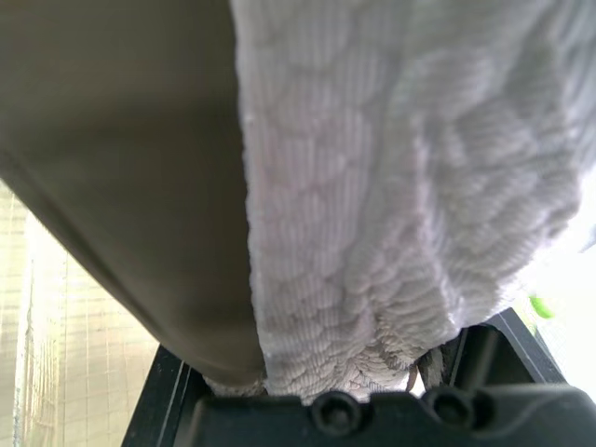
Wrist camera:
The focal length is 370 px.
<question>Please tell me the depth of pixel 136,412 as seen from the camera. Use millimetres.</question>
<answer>64</answer>
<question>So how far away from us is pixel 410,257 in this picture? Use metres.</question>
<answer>0.065</answer>
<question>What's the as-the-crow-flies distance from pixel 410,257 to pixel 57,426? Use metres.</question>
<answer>0.291</answer>
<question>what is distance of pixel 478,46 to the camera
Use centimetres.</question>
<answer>5.0</answer>
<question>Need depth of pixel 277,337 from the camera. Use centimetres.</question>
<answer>6.5</answer>
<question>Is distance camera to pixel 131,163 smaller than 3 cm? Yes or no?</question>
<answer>No.</answer>
